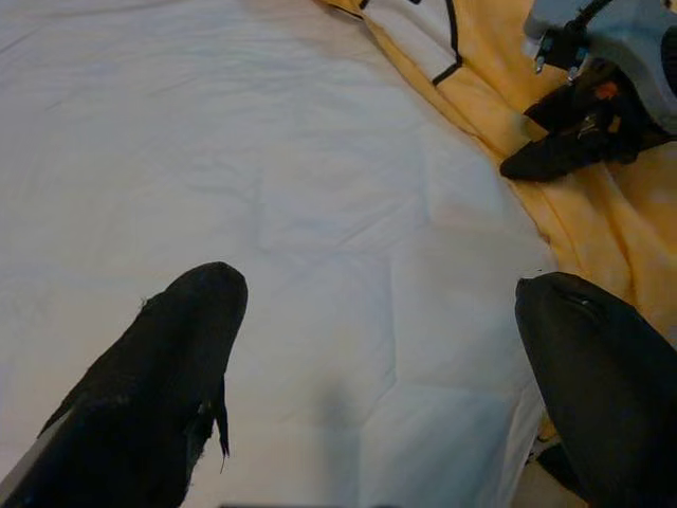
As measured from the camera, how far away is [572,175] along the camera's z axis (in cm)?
32.0

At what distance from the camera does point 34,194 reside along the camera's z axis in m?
0.372

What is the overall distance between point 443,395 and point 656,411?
21.2 cm

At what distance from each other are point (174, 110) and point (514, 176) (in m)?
0.309

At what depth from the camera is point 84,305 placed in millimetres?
304

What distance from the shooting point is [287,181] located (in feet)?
1.134

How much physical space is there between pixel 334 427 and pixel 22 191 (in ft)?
1.103

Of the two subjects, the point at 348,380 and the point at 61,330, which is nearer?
the point at 348,380

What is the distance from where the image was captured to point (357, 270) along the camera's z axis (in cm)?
29.8

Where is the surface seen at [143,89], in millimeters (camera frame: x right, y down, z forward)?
(-200, -168, 435)

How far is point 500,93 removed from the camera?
0.344 m

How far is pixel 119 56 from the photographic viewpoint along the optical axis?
47.5 cm

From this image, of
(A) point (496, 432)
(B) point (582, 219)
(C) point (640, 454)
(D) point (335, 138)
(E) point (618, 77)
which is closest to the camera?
(C) point (640, 454)

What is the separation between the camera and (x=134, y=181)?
36.5 centimetres

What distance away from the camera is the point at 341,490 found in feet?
0.787

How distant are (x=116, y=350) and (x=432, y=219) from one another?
0.884 feet

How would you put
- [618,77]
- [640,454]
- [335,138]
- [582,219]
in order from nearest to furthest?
[640,454]
[618,77]
[582,219]
[335,138]

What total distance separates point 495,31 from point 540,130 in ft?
0.295

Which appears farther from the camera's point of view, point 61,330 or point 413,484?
point 61,330

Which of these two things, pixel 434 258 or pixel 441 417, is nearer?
pixel 441 417

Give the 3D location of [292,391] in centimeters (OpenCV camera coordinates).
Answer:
(-3.0, 7.9, 25.9)

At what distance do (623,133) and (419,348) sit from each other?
6.77 inches

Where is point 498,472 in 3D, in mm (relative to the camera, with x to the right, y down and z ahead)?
(99, 137, 280)
